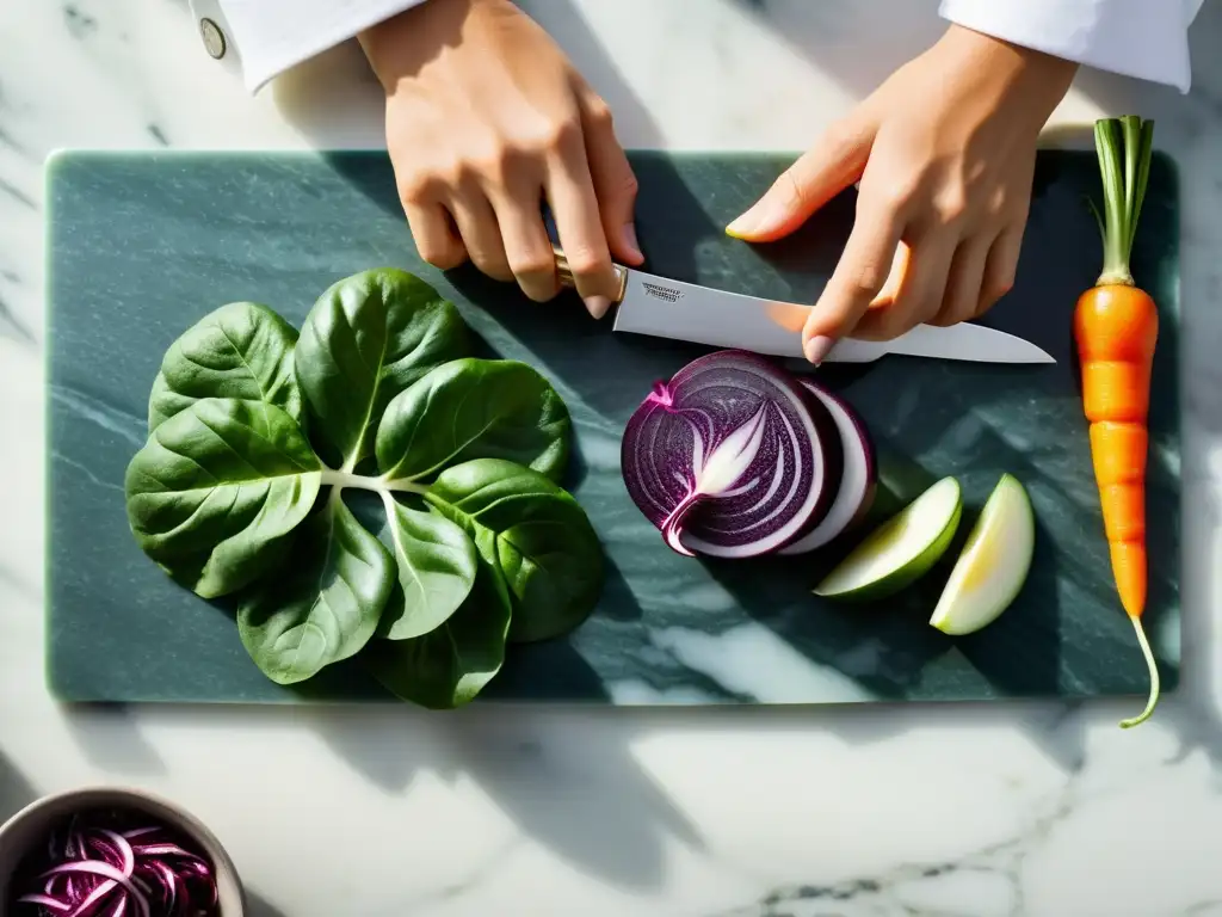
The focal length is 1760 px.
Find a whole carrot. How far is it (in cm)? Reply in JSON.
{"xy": [1122, 369], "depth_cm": 60.8}
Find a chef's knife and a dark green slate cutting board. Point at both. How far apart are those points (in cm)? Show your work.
Chef's knife: at (782, 324), depth ≈ 61.0 cm
Dark green slate cutting board: at (654, 597), depth ≈ 62.8 cm
Difference in the image plane ≈ 10.6 cm
Depth difference = 62.8 − 61.0 = 1.8 cm
Straight-line distance = √(difference in the image plane² + depth difference²) = √(10.6² + 1.8²) = 10.8 cm
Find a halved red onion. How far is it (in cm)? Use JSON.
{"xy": [726, 456], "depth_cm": 61.6}
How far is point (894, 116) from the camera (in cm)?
58.5
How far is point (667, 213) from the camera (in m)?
0.623
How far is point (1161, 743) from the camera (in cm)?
63.4
